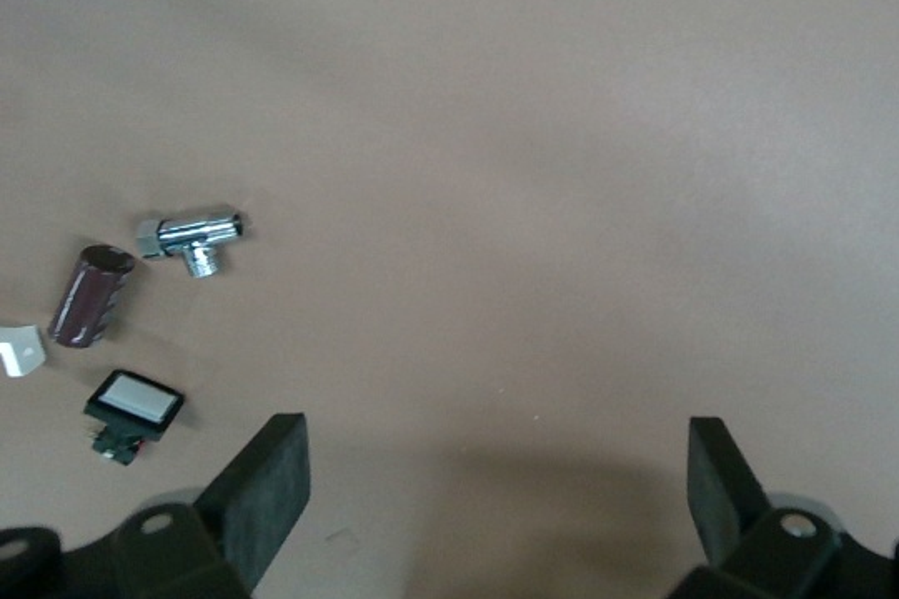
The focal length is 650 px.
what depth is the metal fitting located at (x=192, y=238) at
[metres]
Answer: 0.394 metres from the camera.
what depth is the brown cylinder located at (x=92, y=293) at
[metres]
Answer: 0.392 metres from the camera.
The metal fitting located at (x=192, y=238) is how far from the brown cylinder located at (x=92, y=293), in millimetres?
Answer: Just about 70 millimetres.
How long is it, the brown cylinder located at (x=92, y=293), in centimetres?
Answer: About 6.7 centimetres, I think.
